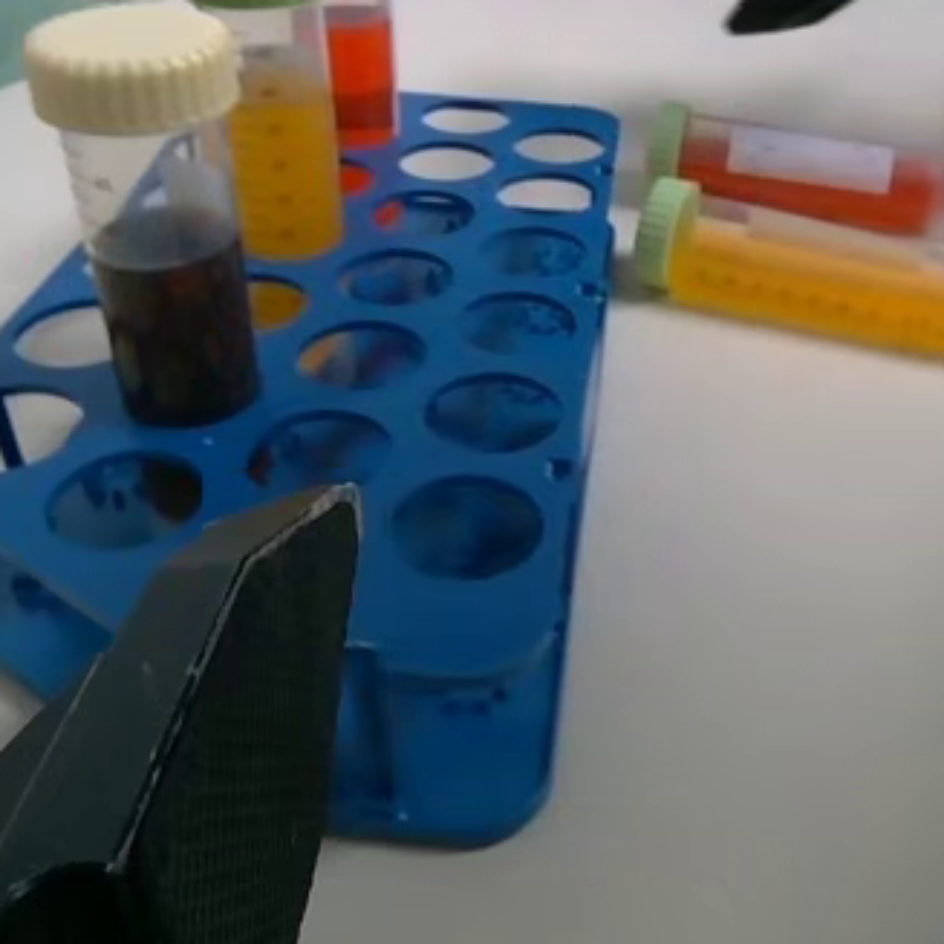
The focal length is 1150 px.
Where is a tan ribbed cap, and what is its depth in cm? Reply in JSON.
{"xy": [125, 67], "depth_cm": 18.9}
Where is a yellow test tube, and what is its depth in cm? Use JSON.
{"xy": [902, 304], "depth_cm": 33.4}
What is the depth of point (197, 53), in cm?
19.3
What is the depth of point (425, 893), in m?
0.20
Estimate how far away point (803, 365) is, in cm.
33.3
